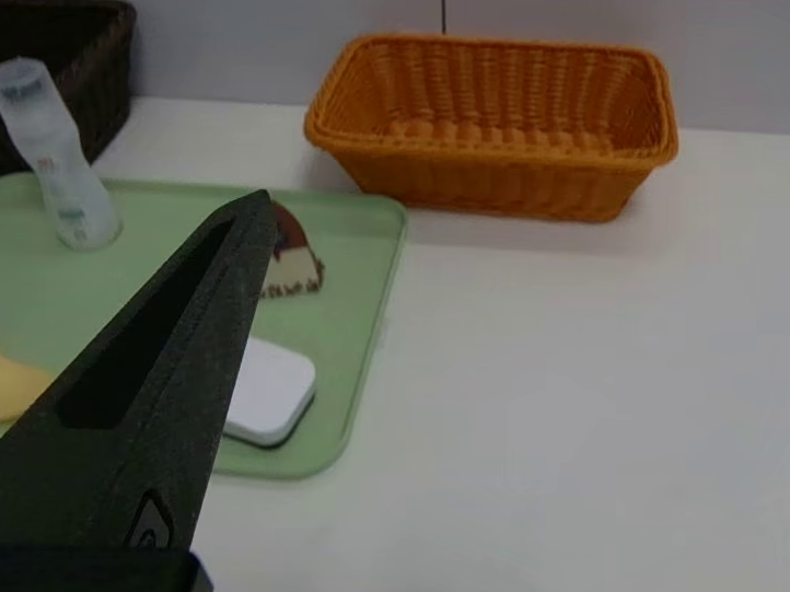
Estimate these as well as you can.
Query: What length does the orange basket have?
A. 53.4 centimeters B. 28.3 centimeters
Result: B.
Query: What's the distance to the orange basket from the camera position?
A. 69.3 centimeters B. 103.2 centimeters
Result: A.
